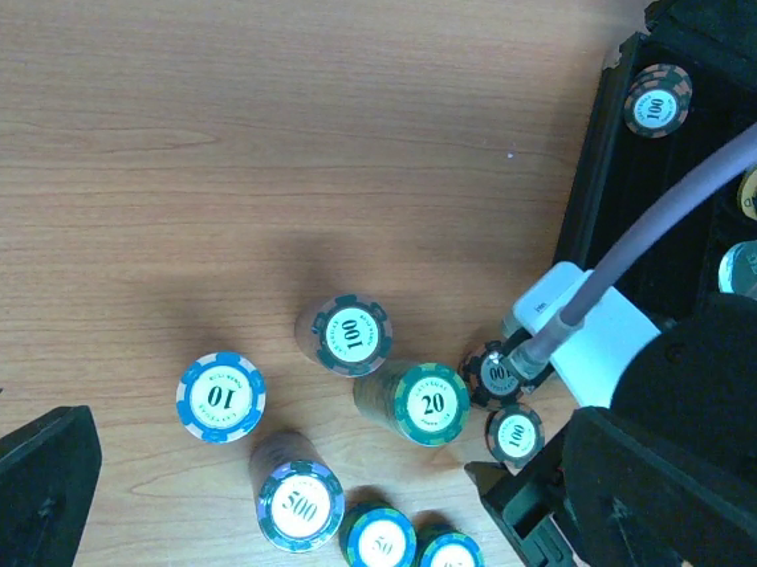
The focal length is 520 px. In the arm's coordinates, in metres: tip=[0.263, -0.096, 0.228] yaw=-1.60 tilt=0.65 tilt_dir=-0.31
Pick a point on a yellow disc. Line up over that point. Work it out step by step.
Yellow disc: pixel (749, 182)
Where the gripper would land: (265, 384)
Gap right in the picture ~ 0.352 m
Gap up in the picture ~ 0.133 m
Picture right, in the arm's axes = (cos(yaw), sin(yaw)) = (cos(-1.60), sin(-1.60)) = (-0.029, -1.000)
Picture up, in the arm's axes = (-sin(yaw), cos(yaw)) = (1.000, -0.029)
Move = gap right * picture right + gap up * picture up = 0.352 * (-0.029, -1.000) + 0.133 * (1.000, -0.029) = (0.123, -0.356) m
Target = tip + move = (0.263, -0.096) + (0.123, -0.356) = (0.386, -0.452) m
Length of the move = sqrt(0.123**2 + (-0.356)**2) = 0.377 m
Lined up before moving (within 0.02 m)? 0.377 >= 0.02, so no
